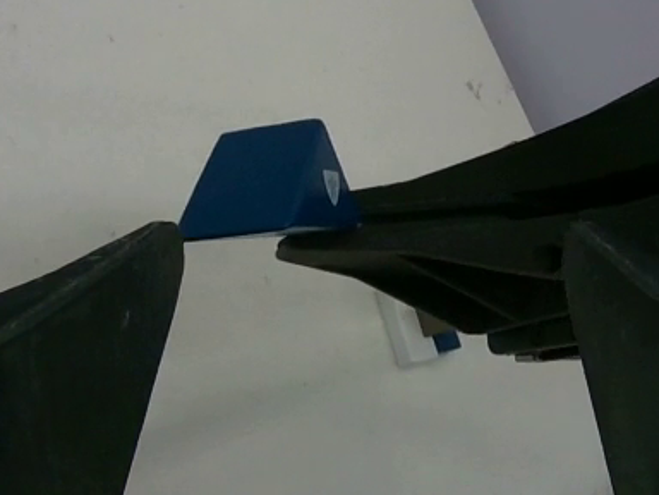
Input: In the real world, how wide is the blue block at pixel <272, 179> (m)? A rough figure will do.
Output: 0.04
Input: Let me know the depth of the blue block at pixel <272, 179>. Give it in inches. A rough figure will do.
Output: 7
